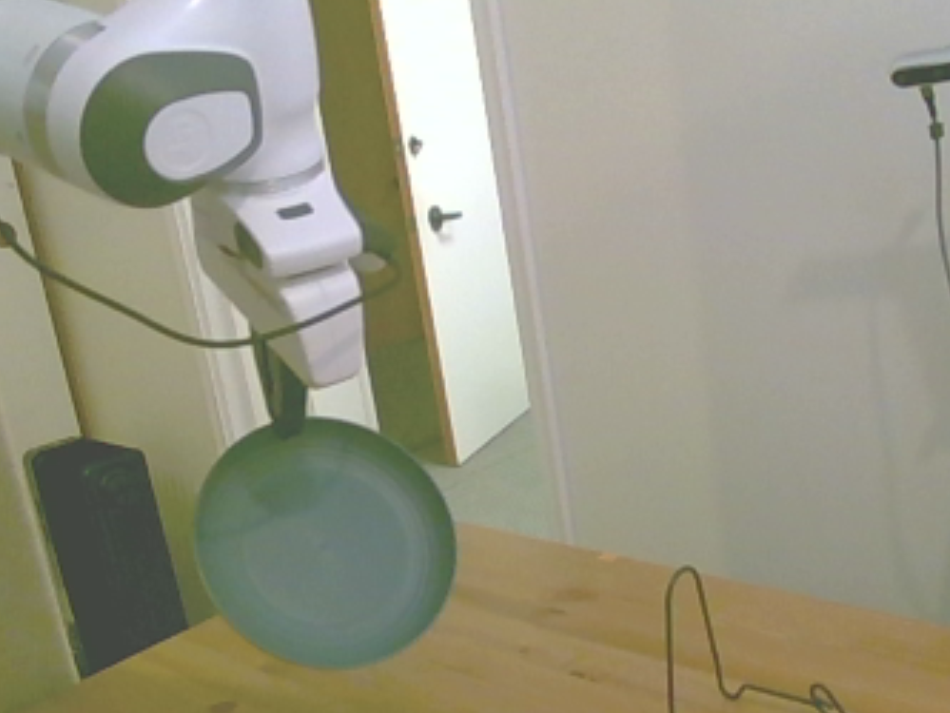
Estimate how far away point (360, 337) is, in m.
0.714
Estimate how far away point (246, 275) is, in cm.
75.4
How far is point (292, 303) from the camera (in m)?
0.680
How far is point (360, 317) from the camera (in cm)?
70.8
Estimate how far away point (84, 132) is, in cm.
57.6
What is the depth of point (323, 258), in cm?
68.1
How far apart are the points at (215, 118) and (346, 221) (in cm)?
11.2
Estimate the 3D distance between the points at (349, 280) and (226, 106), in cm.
13.1
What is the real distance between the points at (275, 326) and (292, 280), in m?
0.062
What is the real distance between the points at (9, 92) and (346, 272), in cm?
20.6
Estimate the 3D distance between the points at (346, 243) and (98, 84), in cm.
16.8
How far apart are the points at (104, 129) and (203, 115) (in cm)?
5.3
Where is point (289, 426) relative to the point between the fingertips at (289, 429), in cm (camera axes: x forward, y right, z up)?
-1.4, 0.4, 0.3
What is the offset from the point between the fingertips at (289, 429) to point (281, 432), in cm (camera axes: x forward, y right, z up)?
-1.5, -0.2, -0.2
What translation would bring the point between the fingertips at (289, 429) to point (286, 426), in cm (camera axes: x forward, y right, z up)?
-1.6, 0.2, 0.3
